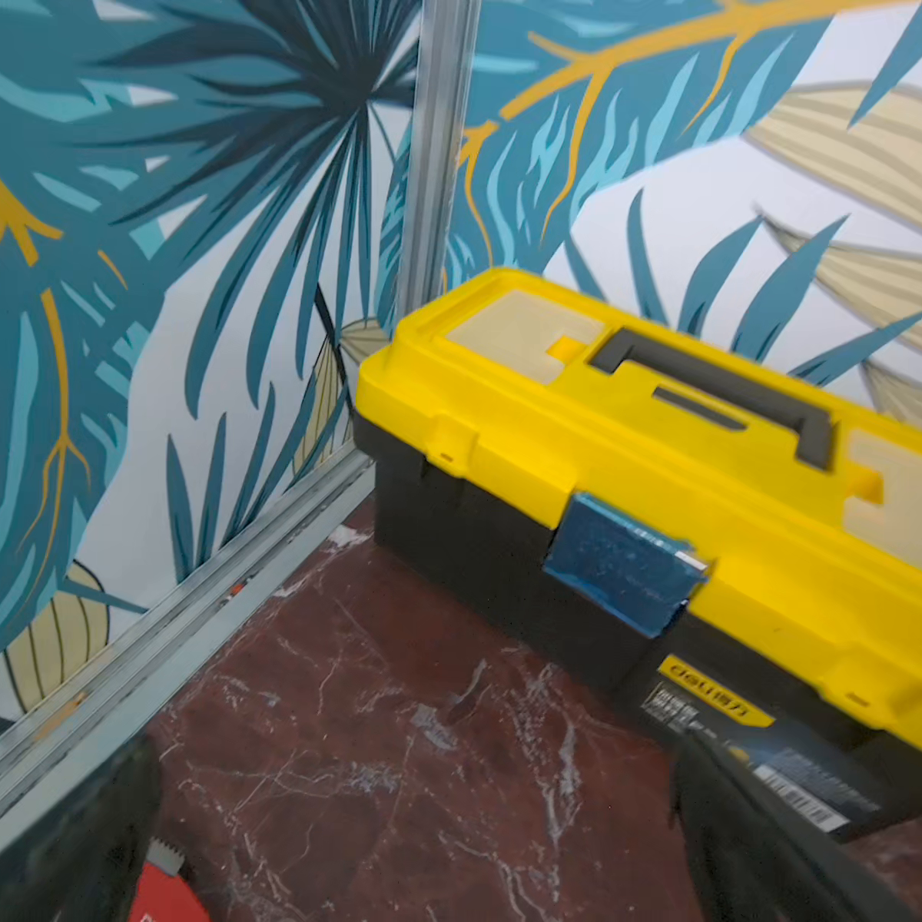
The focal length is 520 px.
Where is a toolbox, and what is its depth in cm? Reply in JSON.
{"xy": [814, 587], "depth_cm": 21.7}
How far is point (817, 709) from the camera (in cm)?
23.7
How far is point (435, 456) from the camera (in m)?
0.292
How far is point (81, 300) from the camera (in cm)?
26.3
